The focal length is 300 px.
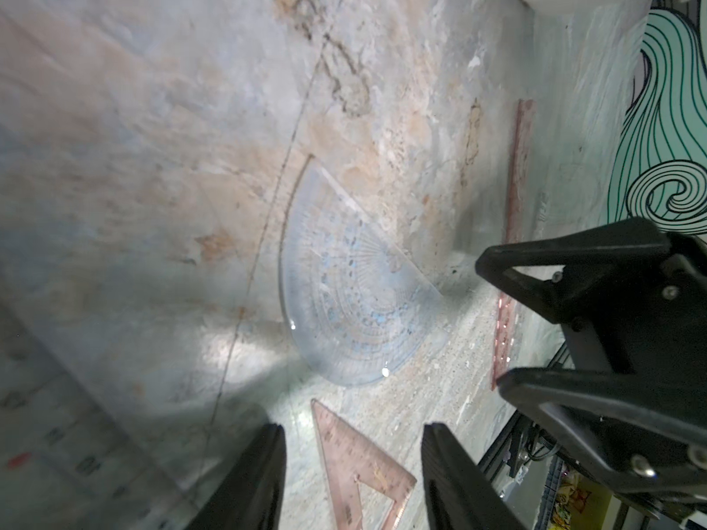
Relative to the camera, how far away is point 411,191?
126mm

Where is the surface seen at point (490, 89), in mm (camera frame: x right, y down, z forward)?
(72, -86, 157)

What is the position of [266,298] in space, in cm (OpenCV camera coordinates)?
(-2.5, 0.9, 8.6)

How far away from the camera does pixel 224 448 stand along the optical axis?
86 mm

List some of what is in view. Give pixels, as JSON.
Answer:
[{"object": "clear half-round plastic protractor", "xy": [347, 297]}]

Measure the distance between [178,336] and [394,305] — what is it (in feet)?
0.282

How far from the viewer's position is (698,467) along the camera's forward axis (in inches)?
4.33

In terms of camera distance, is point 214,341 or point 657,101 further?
point 657,101

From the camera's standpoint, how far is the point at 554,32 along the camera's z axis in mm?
204

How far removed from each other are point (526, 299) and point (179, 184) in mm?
179

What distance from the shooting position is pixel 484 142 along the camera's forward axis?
0.537 ft

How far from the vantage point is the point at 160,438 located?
7.3 cm

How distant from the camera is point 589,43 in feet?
0.878

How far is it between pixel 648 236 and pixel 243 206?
189 millimetres

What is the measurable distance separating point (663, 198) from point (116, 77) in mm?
751

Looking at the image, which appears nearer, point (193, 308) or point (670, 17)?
point (193, 308)

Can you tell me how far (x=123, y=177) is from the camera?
0.059 m

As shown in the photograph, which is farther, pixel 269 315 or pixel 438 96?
pixel 438 96
